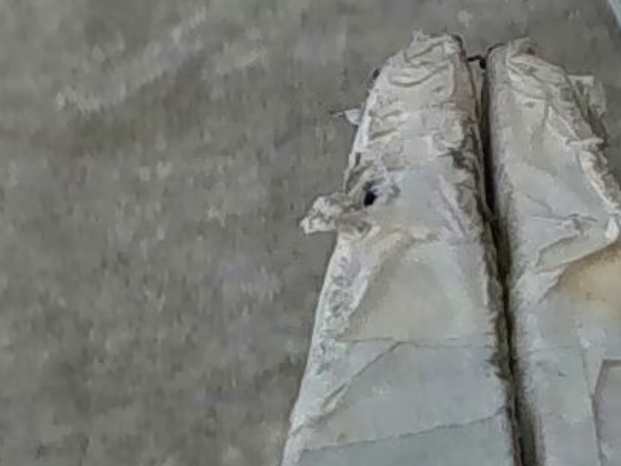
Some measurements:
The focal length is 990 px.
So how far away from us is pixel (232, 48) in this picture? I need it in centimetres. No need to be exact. 86 centimetres
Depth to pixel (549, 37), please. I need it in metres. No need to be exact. 0.78 metres
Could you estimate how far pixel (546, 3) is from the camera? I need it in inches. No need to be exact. 32 inches
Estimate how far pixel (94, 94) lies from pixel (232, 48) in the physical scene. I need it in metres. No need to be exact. 0.13 metres
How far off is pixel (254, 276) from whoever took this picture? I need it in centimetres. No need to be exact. 77 centimetres
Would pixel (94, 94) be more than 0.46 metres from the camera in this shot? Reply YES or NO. YES
